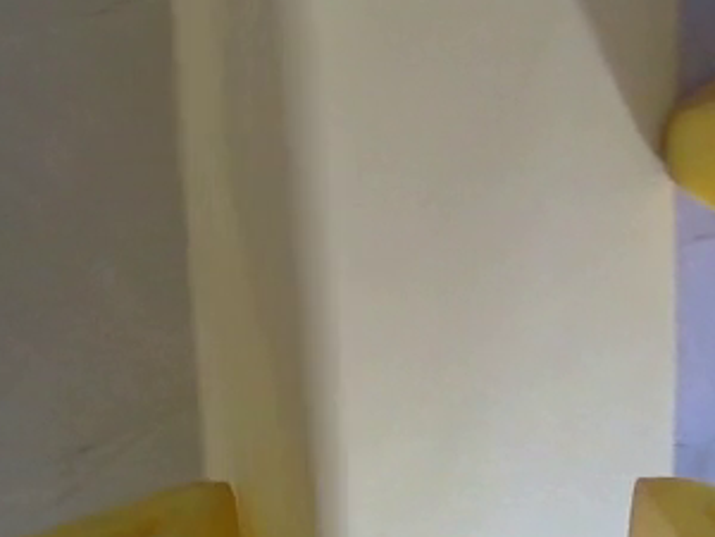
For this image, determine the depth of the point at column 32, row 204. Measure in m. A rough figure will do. 0.12 m, roughly.
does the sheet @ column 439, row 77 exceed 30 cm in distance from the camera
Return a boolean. false
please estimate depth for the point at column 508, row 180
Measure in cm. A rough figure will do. It's 17 cm away.
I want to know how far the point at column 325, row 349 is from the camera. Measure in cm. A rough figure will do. Roughly 15 cm from the viewpoint.
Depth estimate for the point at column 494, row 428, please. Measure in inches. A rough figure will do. Looks like 7 in.
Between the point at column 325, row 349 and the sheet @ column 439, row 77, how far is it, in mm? 47 mm
